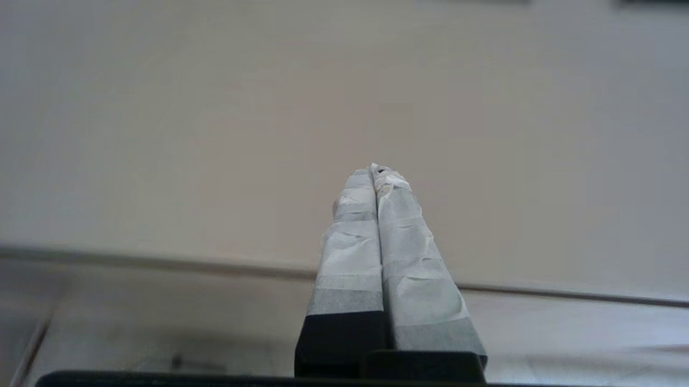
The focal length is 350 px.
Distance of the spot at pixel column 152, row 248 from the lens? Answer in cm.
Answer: 21.6 centimetres.
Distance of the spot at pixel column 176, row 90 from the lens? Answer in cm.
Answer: 26.9 centimetres.
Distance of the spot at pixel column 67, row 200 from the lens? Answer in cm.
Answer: 22.9 centimetres.
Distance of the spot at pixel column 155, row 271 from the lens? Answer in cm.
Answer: 21.7 centimetres.
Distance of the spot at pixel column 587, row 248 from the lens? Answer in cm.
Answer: 22.0 centimetres.
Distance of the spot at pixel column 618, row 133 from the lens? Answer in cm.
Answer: 25.8 centimetres.
